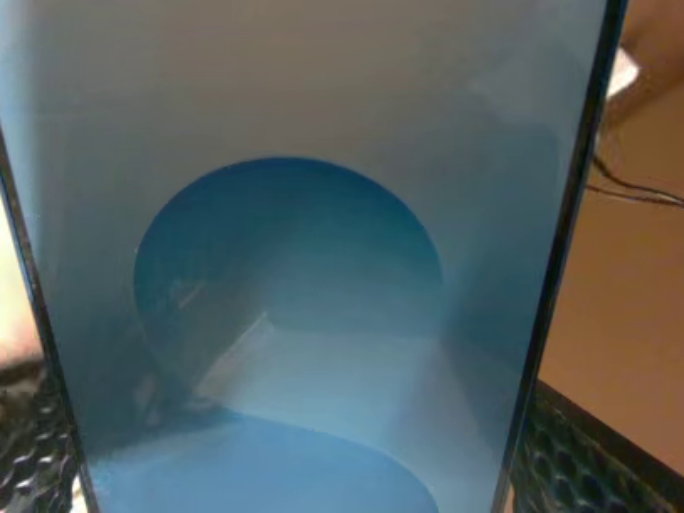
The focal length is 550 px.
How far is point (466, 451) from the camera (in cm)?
8.8
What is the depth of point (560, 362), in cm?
86.8
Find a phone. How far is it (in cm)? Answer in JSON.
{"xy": [289, 89], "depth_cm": 6.6}
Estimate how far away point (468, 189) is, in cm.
7.1
